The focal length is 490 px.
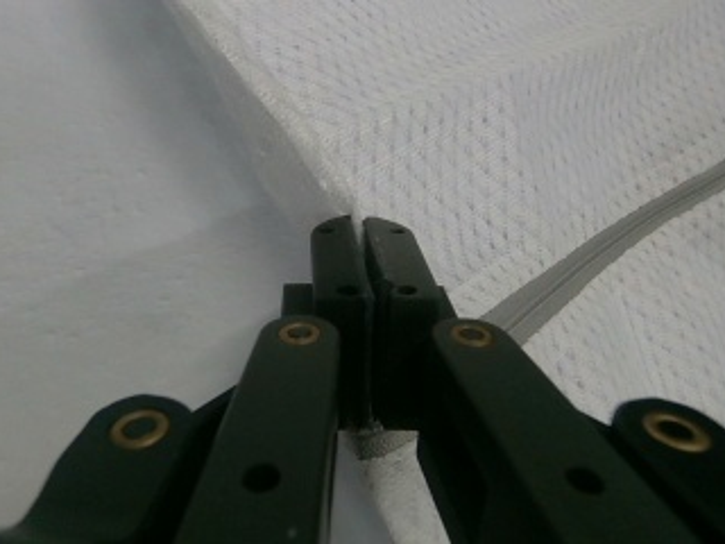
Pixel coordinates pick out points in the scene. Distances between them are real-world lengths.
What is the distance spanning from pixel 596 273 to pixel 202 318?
5.27 inches

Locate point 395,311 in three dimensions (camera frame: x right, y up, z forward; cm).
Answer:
(0.5, -0.7, 8.3)

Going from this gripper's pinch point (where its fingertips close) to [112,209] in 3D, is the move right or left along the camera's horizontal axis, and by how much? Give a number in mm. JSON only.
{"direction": "left", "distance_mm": 55}

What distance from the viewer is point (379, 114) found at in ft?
0.509

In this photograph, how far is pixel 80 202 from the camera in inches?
4.25

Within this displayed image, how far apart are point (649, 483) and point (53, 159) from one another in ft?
0.413

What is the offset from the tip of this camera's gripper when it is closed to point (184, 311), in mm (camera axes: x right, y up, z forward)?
(-37, -14, 3)

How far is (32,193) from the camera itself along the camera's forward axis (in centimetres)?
10.4

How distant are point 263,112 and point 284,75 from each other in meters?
0.027

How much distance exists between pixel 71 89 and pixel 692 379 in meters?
0.214

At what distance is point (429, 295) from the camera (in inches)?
3.30

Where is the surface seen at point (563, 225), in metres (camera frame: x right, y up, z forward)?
(0.069, 0.016, 0.176)

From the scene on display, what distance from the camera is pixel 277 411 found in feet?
0.199

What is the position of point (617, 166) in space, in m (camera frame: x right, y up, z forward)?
(0.100, 0.042, 0.202)

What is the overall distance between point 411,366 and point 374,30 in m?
0.127

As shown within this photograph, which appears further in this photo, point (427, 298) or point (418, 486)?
point (418, 486)

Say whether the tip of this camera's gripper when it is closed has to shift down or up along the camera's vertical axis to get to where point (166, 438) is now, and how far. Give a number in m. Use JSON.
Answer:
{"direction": "down", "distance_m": 0.025}

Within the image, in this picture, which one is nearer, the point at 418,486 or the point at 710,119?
the point at 418,486

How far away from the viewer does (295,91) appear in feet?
0.464

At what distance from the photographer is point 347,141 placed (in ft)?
0.480

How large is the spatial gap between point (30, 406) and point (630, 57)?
0.260 m

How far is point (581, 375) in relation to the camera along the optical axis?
156mm

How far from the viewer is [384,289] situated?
0.286ft

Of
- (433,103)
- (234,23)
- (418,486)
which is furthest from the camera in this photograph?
(433,103)

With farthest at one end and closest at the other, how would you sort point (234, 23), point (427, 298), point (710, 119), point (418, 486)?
point (710, 119), point (234, 23), point (418, 486), point (427, 298)

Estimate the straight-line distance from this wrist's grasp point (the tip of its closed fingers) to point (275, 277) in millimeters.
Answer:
24

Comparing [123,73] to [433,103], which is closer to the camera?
[123,73]
